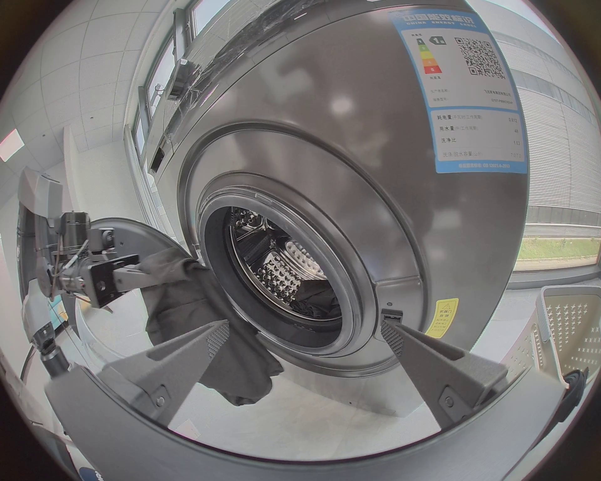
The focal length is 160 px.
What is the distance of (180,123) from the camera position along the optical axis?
0.512 ft

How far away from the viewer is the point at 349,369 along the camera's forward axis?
0.235m

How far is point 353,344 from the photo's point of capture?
19.3 centimetres

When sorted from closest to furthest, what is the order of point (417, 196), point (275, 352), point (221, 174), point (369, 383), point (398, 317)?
1. point (417, 196)
2. point (398, 317)
3. point (221, 174)
4. point (369, 383)
5. point (275, 352)

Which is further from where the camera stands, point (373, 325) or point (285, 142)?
point (373, 325)

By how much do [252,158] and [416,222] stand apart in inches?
5.80

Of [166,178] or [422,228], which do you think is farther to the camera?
[166,178]

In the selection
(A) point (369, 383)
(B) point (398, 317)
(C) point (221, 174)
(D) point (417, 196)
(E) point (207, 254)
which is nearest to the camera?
(D) point (417, 196)

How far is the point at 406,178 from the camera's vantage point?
84mm

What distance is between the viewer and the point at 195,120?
0.142 meters

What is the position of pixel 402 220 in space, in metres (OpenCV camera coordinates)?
(0.067, -0.014, 0.097)

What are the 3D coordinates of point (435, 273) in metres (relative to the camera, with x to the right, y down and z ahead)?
(0.099, 0.024, 0.097)

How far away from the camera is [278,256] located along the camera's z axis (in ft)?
1.968

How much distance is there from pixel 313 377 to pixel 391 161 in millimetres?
458

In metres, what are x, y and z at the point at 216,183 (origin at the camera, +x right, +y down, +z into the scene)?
(-0.110, -0.075, 0.190)

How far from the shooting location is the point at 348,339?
19.1 cm

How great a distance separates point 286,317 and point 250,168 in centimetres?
33.6

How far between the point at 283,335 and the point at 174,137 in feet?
1.367

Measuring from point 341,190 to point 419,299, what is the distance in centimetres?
11.1

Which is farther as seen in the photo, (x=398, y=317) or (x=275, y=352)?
(x=275, y=352)

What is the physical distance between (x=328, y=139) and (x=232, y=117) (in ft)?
0.322

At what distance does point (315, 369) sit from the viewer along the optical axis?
0.294m

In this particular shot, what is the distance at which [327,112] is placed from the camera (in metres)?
0.088
